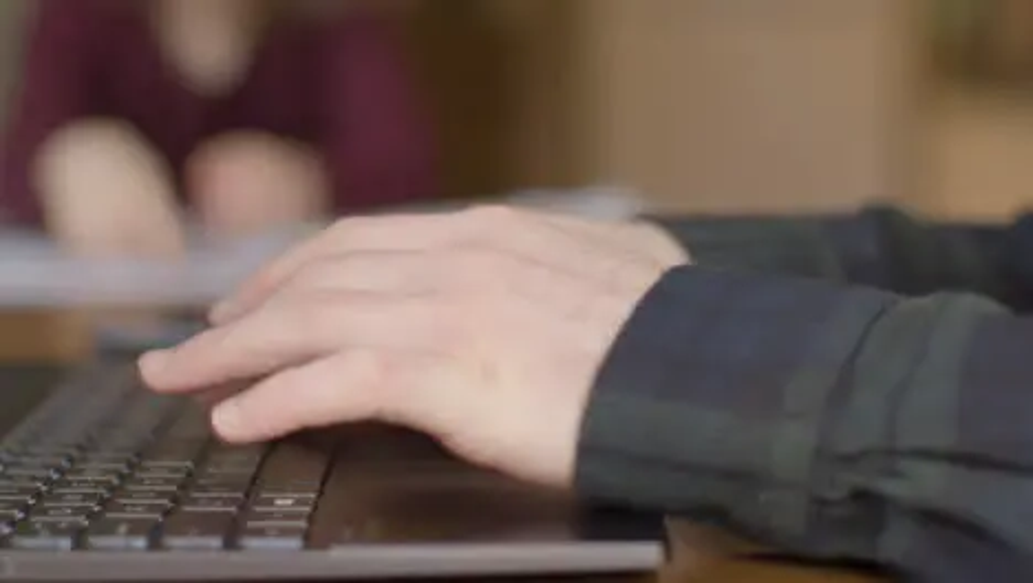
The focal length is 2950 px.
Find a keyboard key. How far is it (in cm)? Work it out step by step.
Position in the image: (197, 531)
Edges: (162, 535), (232, 526)
Size in the image = √((232 − 162)² + (535 − 526)²) = 71 px
True size ≈ 1.6 cm
Depth = focal length × true size ÷ size in the image = 2950 × 1.6 ÷ 71 = 66.5 cm
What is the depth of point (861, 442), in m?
0.67
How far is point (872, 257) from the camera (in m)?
0.92
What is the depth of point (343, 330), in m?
0.73
